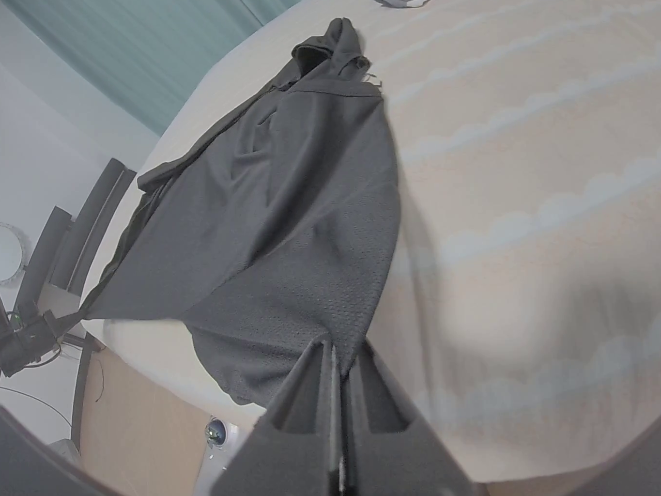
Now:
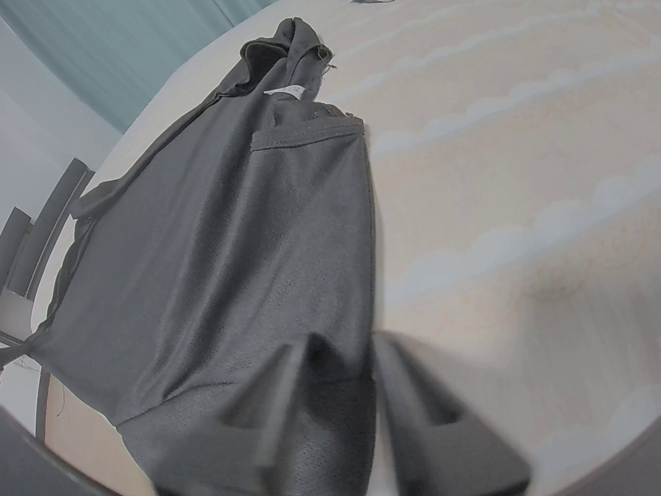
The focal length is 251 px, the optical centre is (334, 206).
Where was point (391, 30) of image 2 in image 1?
[421, 40]
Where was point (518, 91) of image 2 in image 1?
[531, 102]
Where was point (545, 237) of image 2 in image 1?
[543, 222]
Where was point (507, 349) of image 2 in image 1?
[511, 303]
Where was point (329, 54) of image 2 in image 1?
[367, 63]
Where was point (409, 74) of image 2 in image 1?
[439, 85]
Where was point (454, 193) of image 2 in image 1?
[475, 189]
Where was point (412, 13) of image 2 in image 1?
[440, 21]
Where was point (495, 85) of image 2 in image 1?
[512, 97]
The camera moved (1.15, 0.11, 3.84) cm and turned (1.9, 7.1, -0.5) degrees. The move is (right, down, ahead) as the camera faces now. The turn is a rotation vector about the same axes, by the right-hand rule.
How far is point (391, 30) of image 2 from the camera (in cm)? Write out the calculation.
In image 1: (421, 40)
Lens distortion: too large to triangulate
Depth ≈ 22.2 cm
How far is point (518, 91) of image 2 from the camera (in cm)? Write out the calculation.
In image 1: (531, 102)
Lens distortion: too large to triangulate
Depth ≈ 11.6 cm
